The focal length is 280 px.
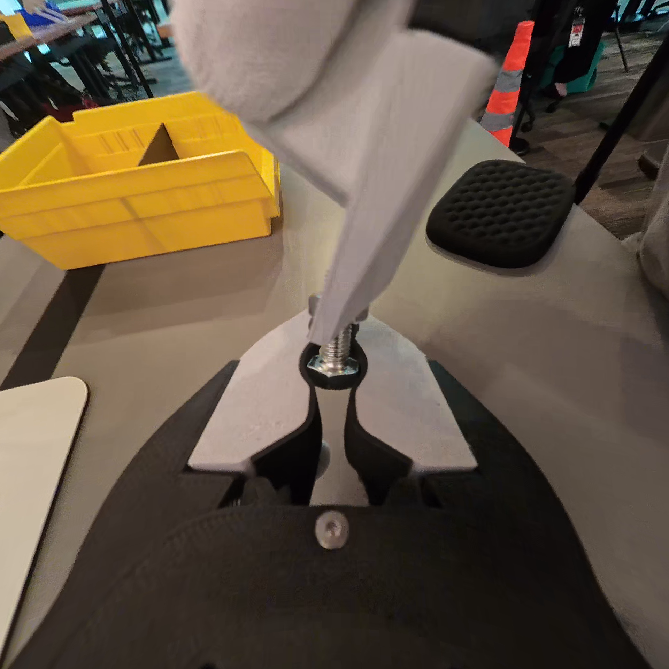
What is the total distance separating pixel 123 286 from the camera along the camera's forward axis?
32.4 centimetres

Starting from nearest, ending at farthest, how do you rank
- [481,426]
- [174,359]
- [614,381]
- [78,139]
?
1. [481,426]
2. [614,381]
3. [174,359]
4. [78,139]

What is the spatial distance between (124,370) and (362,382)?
10.43 inches

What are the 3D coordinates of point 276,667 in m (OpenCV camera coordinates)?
(-0.007, 0.043, 0.036)

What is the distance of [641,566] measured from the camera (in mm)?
151

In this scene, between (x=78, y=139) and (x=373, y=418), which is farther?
(x=78, y=139)

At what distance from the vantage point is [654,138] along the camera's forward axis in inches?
68.37

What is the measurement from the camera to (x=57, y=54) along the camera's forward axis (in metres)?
2.12

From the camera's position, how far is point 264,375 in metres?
0.09

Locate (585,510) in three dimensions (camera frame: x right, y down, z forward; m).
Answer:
(0.149, 0.105, 0.167)

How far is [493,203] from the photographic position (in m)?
0.31

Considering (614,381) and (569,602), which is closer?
(569,602)

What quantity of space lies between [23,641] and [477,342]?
13.72 inches

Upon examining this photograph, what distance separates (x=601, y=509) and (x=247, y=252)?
37.3 centimetres

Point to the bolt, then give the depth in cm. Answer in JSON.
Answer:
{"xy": [338, 349], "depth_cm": 8.7}

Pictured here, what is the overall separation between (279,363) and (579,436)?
0.22m

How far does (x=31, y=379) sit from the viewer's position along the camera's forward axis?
0.26 meters

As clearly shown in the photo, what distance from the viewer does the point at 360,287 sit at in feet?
0.22

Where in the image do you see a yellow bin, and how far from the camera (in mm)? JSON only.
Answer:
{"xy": [137, 202], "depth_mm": 287}
